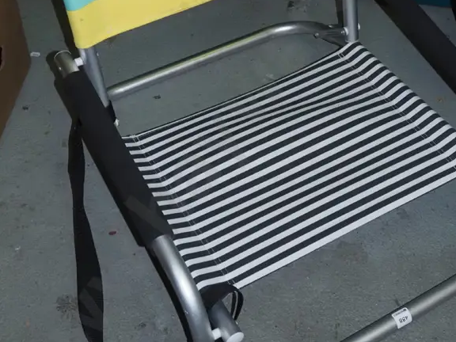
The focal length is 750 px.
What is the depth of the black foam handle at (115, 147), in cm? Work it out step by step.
Opposite edges: (62, 69), (153, 240)
Actual size ≈ 25.3 cm
Apparent size = √((153 − 62)² + (240 − 69)²) = 194 px
Distance from the camera = focal length × actual size ÷ apparent size = 750 × 25.3 ÷ 194 = 97.8 cm
